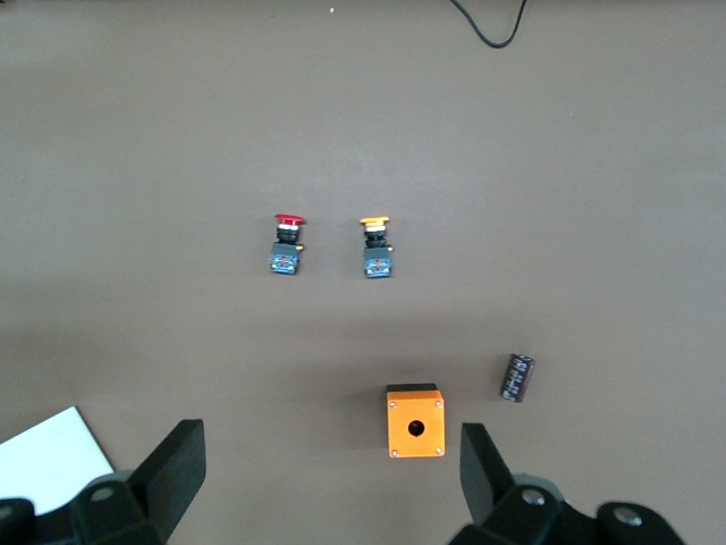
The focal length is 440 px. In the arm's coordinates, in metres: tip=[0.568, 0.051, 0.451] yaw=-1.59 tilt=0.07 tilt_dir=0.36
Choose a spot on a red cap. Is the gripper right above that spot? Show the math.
Red cap: at (286, 218)
Spot straight below the gripper: (364, 301)
Gap right in the picture ≈ -0.101 m
Gap up in the picture ≈ 0.115 m
Picture right, in the arm's axes = (cos(yaw), sin(yaw)) = (cos(-1.59), sin(-1.59)) = (-0.019, -1.000)
Picture up, in the arm's axes = (-sin(yaw), cos(yaw)) = (1.000, -0.019)
Move = gap right × picture right + gap up × picture up = -0.101 × (-0.019, -1.000) + 0.115 × (1.000, -0.019) = (0.117, 0.099) m
New position = tip + move = (0.568, 0.051) + (0.117, 0.099) = (0.685, 0.150) m
Length of the move = √(0.117² + 0.099²) = 0.153 m
Lined up (within 0.02 m)? 0.153 ≥ 0.02, so no
